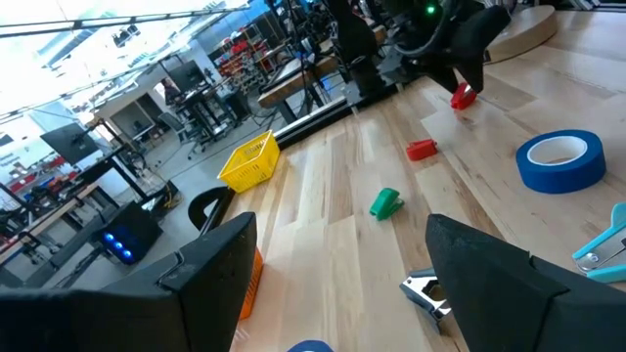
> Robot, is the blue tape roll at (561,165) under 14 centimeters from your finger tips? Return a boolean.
false
